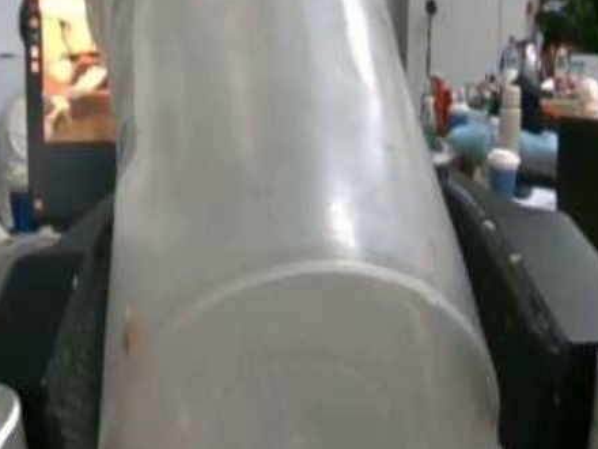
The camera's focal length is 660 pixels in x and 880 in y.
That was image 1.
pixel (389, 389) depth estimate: 94 mm
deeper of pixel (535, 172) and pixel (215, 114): pixel (535, 172)
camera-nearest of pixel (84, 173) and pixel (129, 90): pixel (129, 90)
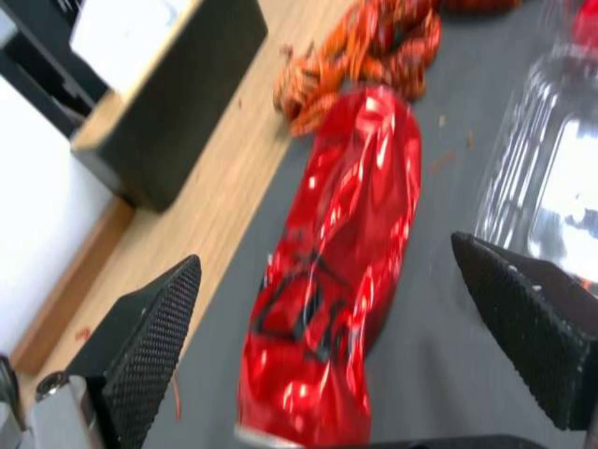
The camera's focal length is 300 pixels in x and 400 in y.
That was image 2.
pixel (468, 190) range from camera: 170 mm
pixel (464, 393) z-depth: 140 mm
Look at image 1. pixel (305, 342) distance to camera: 90 mm
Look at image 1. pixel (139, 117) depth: 110 mm
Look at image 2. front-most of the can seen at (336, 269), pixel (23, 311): the can seen at (336, 269)
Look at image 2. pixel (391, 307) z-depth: 171 mm
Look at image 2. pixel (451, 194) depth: 177 mm
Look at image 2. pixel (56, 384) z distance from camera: 65 mm
